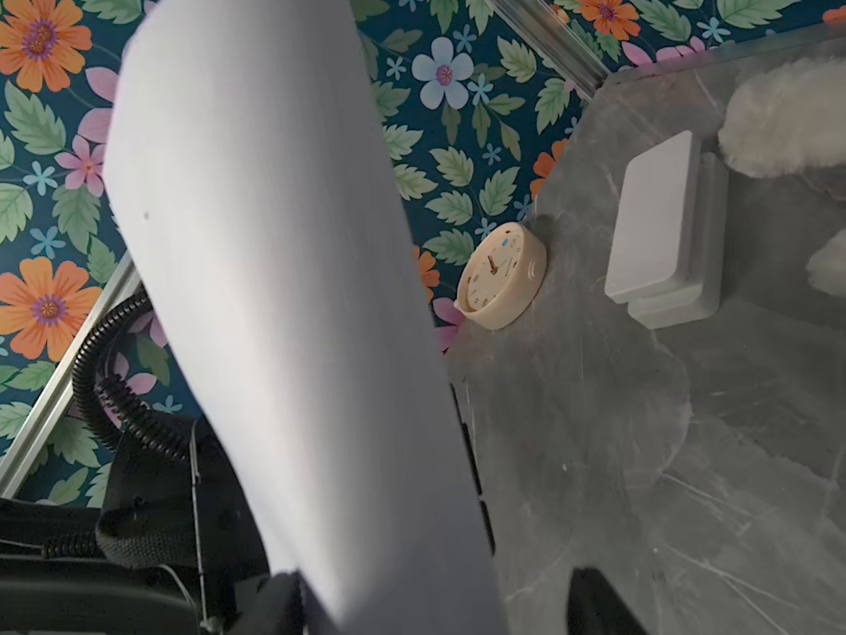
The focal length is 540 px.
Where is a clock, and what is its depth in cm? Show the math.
Pixel: (504, 274)
Endpoints: (470, 319), (533, 235)
Size in pixels = √((533 - 470)² + (319 - 235)²) = 105 px
Real size ≈ 11.7 cm
Distance from the camera = focal length × real size / size in pixels = 540 × 11.7 / 105 = 60.2 cm
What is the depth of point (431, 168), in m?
0.753
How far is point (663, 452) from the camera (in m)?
0.389
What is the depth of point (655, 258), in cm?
41.3
